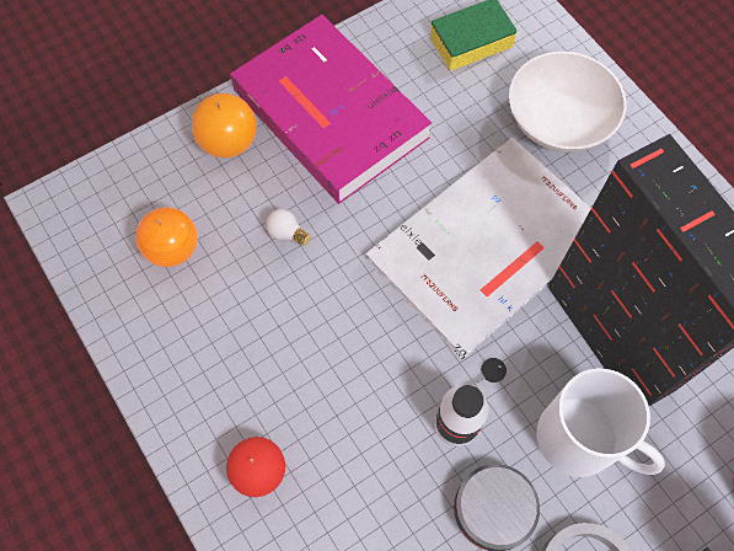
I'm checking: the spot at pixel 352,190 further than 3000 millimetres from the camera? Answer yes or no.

no

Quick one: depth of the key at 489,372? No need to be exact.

925 millimetres

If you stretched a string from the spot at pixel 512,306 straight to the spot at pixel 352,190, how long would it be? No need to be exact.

242 millimetres

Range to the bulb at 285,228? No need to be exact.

963 millimetres

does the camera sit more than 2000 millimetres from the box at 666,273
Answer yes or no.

no

